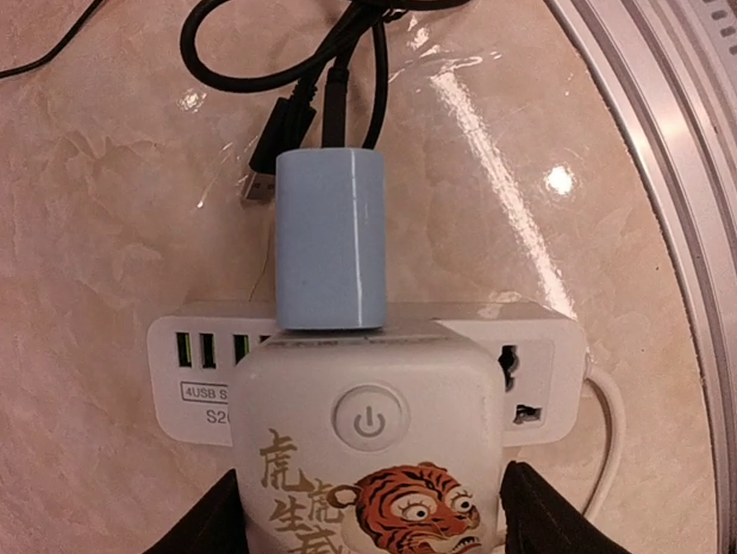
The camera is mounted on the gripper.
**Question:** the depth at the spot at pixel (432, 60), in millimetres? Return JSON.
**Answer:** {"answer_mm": 153}

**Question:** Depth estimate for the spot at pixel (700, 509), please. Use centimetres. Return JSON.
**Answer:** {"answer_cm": 18.2}

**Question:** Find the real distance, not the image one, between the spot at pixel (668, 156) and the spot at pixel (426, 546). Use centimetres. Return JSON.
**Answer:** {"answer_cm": 18.9}

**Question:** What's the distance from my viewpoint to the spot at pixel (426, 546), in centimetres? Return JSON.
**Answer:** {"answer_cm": 7.2}

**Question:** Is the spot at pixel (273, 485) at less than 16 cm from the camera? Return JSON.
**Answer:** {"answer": true}

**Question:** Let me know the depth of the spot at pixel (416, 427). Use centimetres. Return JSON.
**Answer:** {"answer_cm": 7.4}

